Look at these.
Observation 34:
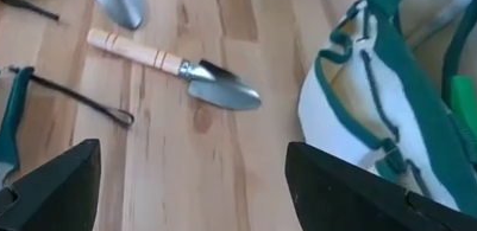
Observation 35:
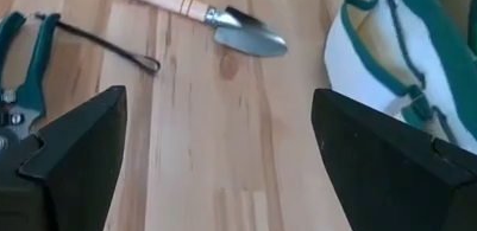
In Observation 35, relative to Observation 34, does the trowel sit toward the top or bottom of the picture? top
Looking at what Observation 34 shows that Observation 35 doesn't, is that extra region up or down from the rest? up
